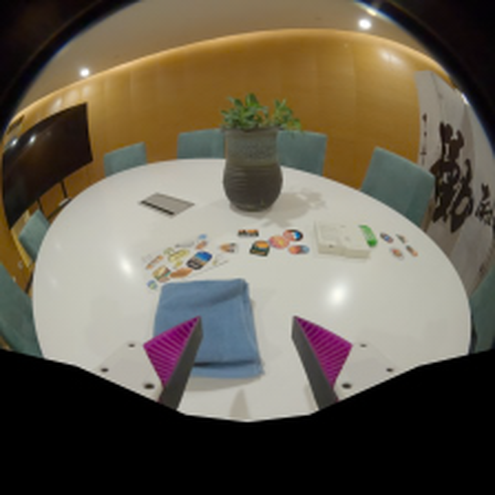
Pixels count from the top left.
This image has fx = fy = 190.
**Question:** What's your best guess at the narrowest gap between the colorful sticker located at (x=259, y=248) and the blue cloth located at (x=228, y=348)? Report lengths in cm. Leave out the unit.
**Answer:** 14

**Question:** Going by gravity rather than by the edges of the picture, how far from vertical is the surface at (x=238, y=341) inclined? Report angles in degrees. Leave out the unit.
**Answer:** 84

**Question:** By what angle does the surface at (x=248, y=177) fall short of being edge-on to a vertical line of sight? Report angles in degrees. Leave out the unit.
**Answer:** 15

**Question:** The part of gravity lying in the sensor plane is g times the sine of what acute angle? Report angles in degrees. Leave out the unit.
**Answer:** 51

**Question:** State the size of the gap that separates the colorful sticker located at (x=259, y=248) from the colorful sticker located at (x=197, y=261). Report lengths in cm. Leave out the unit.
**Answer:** 10

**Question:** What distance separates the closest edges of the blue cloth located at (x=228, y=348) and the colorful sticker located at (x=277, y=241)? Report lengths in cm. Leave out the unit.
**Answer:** 18

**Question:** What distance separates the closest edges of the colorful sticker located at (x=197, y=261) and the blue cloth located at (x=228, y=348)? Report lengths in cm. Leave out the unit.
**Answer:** 10

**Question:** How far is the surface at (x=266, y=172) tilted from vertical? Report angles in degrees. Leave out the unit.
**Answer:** 15

